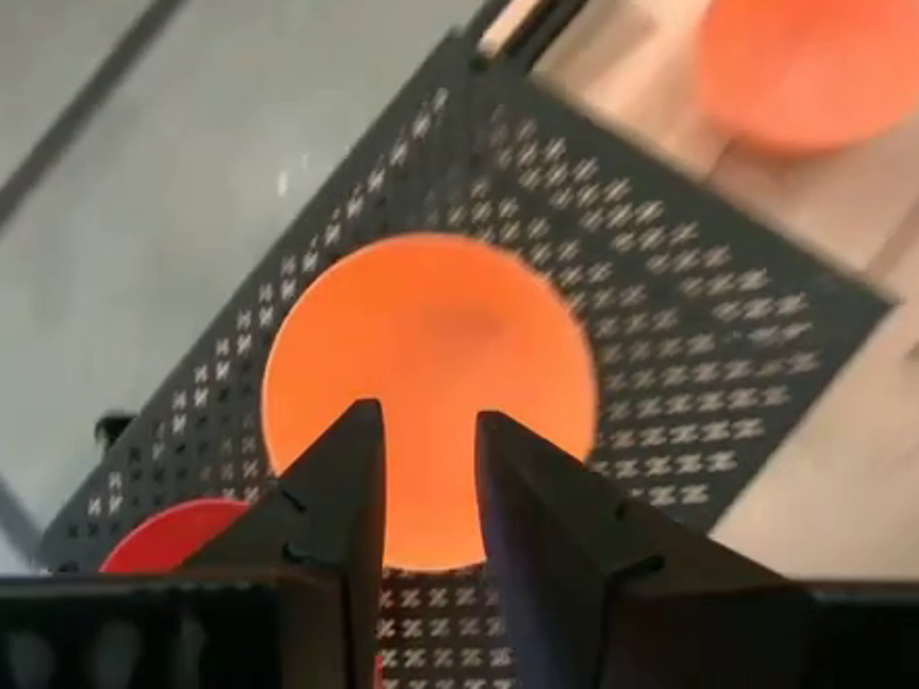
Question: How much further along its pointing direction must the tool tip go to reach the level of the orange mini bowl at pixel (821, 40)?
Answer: 33.4 centimetres

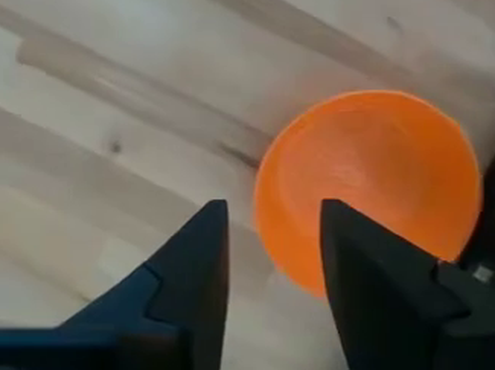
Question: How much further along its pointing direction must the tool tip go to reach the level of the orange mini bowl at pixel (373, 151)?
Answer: 17.5 centimetres

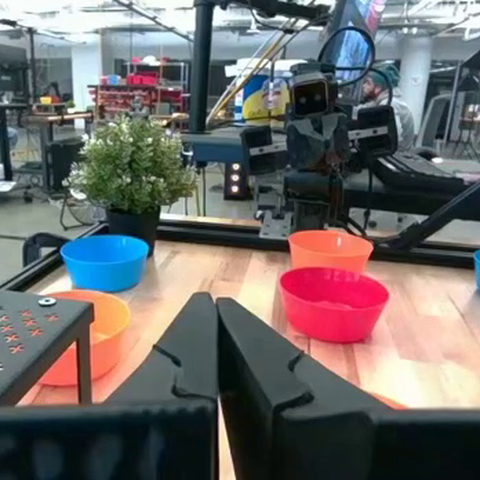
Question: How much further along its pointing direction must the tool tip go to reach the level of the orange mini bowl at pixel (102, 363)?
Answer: 25.5 centimetres

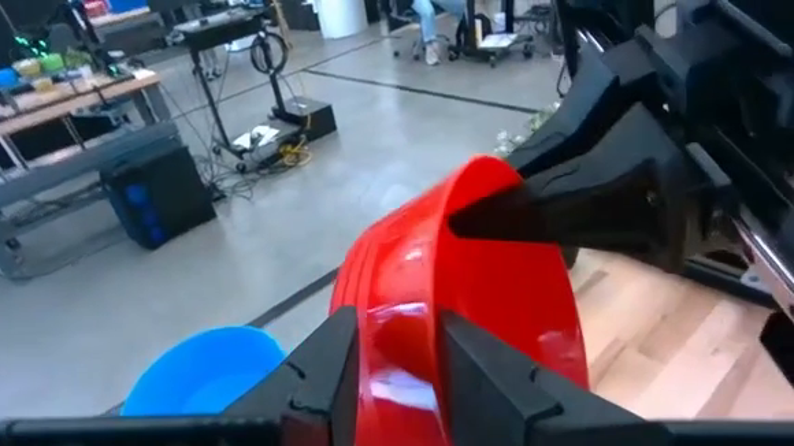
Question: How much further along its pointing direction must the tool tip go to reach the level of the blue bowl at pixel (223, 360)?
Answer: 21.1 centimetres

